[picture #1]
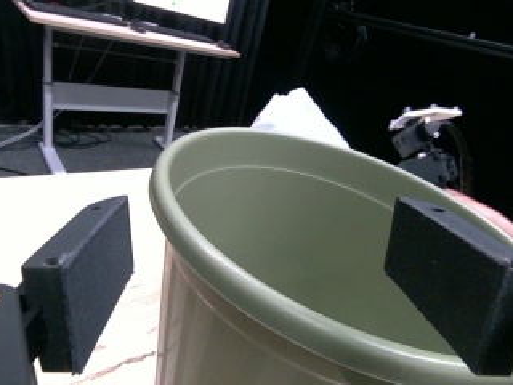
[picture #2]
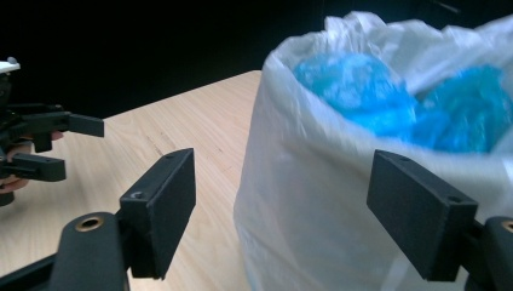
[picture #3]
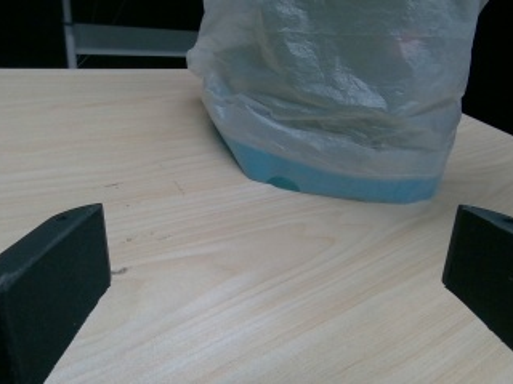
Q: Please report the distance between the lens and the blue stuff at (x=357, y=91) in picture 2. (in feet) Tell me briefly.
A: The blue stuff at (x=357, y=91) in picture 2 sits about 0.7 feet away.
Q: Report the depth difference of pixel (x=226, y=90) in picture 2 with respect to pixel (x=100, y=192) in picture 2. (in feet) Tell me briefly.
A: Roughly 0.8 feet farther from the camera.
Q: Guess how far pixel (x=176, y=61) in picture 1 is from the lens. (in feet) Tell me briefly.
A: I'd say 6.6 feet.
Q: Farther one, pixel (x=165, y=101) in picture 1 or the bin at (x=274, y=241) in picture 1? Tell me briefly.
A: pixel (x=165, y=101) in picture 1
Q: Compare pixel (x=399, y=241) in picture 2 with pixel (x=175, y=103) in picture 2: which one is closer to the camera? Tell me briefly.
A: I'd say pixel (x=399, y=241) in picture 2.
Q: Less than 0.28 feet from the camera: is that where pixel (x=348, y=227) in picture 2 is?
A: No.
